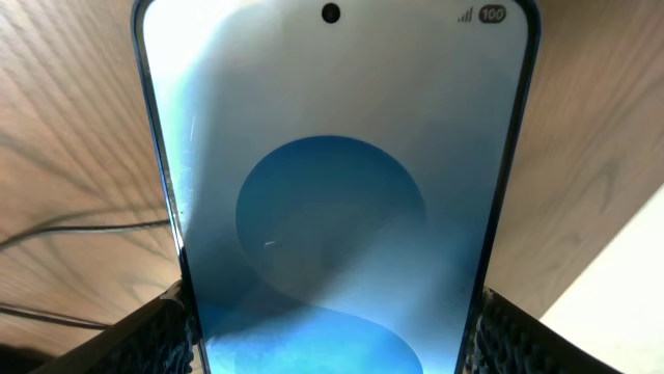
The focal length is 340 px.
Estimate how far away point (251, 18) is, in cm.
6.3
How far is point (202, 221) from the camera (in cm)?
7.9
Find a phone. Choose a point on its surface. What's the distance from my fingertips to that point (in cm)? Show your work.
Where the fingertips would meet: at (331, 307), depth ≈ 9.5 cm
Phone: at (335, 108), depth ≈ 6.9 cm
Ahead = object depth − fingertip depth = 6.9 − 9.5 = -2.6 cm
Right of the fingertips ≈ 0.1 cm
Down from the fingertips ≈ -5.0 cm
Straight-line distance = √(ahead² + right² + down²) = √((-2.6)² + 0.1² + (-5.0)²) = 5.6 cm
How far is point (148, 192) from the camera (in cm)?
22.9
